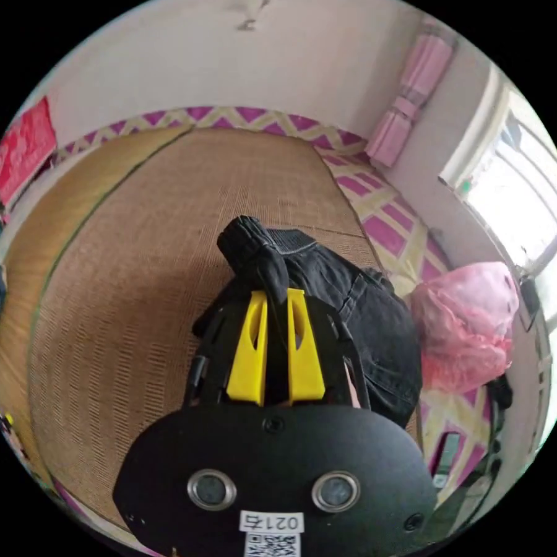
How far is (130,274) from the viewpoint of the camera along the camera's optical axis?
310 mm

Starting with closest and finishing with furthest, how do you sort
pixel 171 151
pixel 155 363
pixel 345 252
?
pixel 155 363 < pixel 345 252 < pixel 171 151

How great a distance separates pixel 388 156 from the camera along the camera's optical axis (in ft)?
3.370

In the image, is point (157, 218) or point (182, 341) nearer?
point (182, 341)

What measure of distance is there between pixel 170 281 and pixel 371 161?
5.925ft

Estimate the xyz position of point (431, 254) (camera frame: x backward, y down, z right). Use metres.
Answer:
(-0.670, -0.132, 0.761)

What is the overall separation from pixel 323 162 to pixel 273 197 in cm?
64.5

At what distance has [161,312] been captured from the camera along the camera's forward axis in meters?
0.285

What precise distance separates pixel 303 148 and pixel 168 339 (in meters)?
1.345

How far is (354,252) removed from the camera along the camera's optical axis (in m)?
0.484

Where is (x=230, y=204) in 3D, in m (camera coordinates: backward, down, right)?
(-0.502, -0.229, -0.147)

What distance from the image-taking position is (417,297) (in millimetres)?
386

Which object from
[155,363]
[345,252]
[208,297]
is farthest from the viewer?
[345,252]

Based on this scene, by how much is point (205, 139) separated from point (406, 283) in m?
1.310

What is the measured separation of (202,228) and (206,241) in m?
0.052

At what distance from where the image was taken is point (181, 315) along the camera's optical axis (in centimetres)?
29.2

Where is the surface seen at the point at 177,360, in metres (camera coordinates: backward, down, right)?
(-0.246, 0.137, -0.173)

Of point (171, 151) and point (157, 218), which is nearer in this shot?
point (157, 218)

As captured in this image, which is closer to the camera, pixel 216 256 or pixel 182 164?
pixel 216 256

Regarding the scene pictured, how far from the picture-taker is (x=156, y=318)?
0.276m

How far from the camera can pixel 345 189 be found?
74.4 centimetres

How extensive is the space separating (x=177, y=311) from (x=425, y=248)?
102.2cm

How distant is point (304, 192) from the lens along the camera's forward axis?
0.631 meters
